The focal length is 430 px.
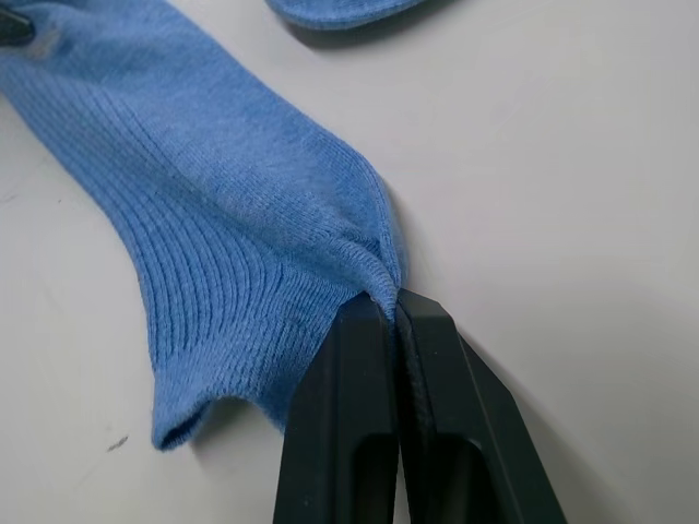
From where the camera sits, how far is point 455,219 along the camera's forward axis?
0.106 meters

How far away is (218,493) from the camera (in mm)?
88

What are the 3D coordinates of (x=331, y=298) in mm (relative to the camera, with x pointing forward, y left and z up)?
(98, 4, -9)

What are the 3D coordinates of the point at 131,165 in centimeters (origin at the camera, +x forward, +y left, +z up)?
(12.9, 6.7, 2.9)

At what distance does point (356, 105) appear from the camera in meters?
0.125

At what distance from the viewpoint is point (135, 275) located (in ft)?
0.377

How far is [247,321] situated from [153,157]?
6.2cm

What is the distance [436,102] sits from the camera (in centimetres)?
12.2

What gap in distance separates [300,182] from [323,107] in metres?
0.031

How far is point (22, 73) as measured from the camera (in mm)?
153

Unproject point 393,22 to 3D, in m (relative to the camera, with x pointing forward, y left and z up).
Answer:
(0.138, -0.015, 0.077)

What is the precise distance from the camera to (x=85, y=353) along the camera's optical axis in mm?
110

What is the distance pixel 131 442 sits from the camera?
97 mm

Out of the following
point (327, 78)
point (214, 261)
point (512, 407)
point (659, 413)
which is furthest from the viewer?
point (327, 78)

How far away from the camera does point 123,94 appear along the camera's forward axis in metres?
0.145

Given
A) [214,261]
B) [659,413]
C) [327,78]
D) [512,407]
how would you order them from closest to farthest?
[512,407], [659,413], [214,261], [327,78]

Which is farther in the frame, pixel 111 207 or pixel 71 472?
pixel 111 207

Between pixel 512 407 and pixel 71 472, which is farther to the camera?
pixel 71 472

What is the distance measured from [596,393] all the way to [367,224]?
0.061m

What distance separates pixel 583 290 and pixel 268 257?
7.5cm

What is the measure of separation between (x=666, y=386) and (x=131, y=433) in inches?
4.61

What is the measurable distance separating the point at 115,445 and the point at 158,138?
84 millimetres

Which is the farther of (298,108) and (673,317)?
(298,108)
